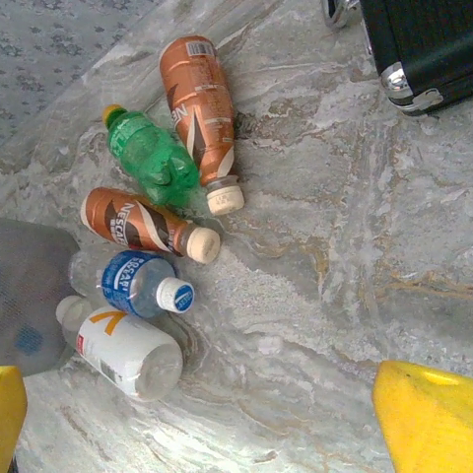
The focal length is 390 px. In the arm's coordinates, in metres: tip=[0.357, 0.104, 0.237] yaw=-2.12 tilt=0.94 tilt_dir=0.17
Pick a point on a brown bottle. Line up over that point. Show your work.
Brown bottle: pixel (140, 222)
Spot straight below the gripper: (423, 338)
Gap right in the image ≈ -0.223 m
Gap up in the image ≈ 0.111 m
Image right, in the arm's axes = (cos(yaw), sin(yaw)) = (cos(-2.12), sin(-2.12)) = (-0.522, -0.853)
Image up, in the arm's axes = (-sin(yaw), cos(yaw)) = (0.853, -0.522)
Move = gap right × image right + gap up × image up = -0.223 × (-0.522, -0.853) + 0.111 × (0.853, -0.522) = (0.211, 0.132) m
Target = tip + move = (0.357, 0.104) + (0.211, 0.132) = (0.568, 0.236) m
Distance to move = √(0.211² + 0.132²) = 0.249 m
Lined up before moving (within 0.02 m)? 0.249 ≥ 0.02, so no
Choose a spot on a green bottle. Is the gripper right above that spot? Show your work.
Green bottle: pixel (150, 153)
Spot straight below the gripper: (423, 338)
Gap right in the image ≈ -0.201 m
Gap up in the image ≈ 0.175 m
Image right, in the arm's axes = (cos(yaw), sin(yaw)) = (cos(-2.12), sin(-2.12)) = (-0.522, -0.853)
Image up, in the arm's axes = (-sin(yaw), cos(yaw)) = (0.853, -0.522)
Move = gap right × image right + gap up × image up = -0.201 × (-0.522, -0.853) + 0.175 × (0.853, -0.522) = (0.254, 0.080) m
Target = tip + move = (0.357, 0.104) + (0.254, 0.080) = (0.611, 0.184) m
Distance to move = √(0.254² + 0.080²) = 0.266 m
Lined up (within 0.02 m)? 0.266 ≥ 0.02, so no
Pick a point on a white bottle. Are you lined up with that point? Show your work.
White bottle: pixel (120, 350)
Spot straight below the gripper: (423, 338)
Gap right in the image ≈ -0.236 m
Gap up in the image ≈ -0.011 m
Image right, in the arm's axes = (cos(yaw), sin(yaw)) = (cos(-2.12), sin(-2.12)) = (-0.522, -0.853)
Image up, in the arm's axes = (-sin(yaw), cos(yaw)) = (0.853, -0.522)
Move = gap right × image right + gap up × image up = -0.236 × (-0.522, -0.853) + (-0.011) × (0.853, -0.522) = (0.114, 0.207) m
Target = tip + move = (0.357, 0.104) + (0.114, 0.207) = (0.471, 0.311) m
Distance to move = √(0.114² + 0.207²) = 0.236 m
Lined up (within 0.02 m)? 0.236 ≥ 0.02, so no
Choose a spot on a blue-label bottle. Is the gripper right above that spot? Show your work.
Blue-label bottle: pixel (137, 284)
Spot straight below the gripper: (423, 338)
Gap right in the image ≈ -0.220 m
Gap up in the image ≈ 0.048 m
Image right, in the arm's axes = (cos(yaw), sin(yaw)) = (cos(-2.12), sin(-2.12)) = (-0.522, -0.853)
Image up, in the arm's axes = (-sin(yaw), cos(yaw)) = (0.853, -0.522)
Move = gap right × image right + gap up × image up = -0.220 × (-0.522, -0.853) + 0.048 × (0.853, -0.522) = (0.156, 0.163) m
Target = tip + move = (0.357, 0.104) + (0.156, 0.163) = (0.513, 0.267) m
Distance to move = √(0.156² + 0.163²) = 0.226 m
Lined up (within 0.02 m)? 0.226 ≥ 0.02, so no
